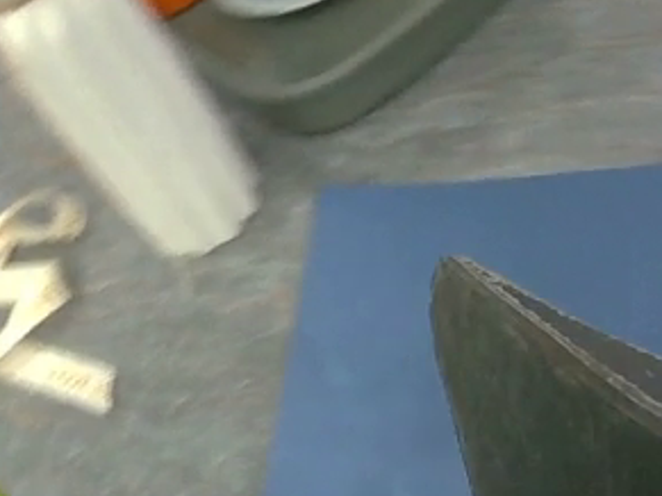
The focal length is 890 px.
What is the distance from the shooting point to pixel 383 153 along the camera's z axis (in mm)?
568

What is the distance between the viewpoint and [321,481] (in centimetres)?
46.0

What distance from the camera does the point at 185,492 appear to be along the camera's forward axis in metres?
0.48

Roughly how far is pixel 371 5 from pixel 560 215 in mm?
229

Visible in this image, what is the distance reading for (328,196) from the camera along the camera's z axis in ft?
1.85

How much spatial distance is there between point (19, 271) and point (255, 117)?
19.8 cm

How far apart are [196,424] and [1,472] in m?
0.13

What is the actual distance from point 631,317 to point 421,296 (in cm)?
10.4

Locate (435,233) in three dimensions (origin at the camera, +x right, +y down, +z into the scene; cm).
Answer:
(5.8, -0.9, 52.2)

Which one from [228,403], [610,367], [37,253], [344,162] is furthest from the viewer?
[37,253]

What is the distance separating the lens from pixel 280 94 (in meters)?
0.54

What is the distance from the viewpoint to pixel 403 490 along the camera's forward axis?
0.45 metres

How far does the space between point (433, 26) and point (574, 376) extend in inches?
18.91

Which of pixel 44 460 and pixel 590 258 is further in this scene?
pixel 44 460

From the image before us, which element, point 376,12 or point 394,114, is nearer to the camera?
point 394,114

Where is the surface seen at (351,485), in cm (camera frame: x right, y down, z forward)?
(0.8, 11.5, 45.5)

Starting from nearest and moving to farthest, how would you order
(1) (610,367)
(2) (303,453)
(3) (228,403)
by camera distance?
1. (1) (610,367)
2. (2) (303,453)
3. (3) (228,403)

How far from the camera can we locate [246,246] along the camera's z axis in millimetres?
562

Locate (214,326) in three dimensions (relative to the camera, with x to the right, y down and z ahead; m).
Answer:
(-0.070, 0.047, 0.536)

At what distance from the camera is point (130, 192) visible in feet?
1.70

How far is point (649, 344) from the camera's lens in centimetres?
44.9

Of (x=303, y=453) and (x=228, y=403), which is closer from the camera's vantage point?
(x=303, y=453)

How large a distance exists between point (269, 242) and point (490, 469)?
1.417 feet
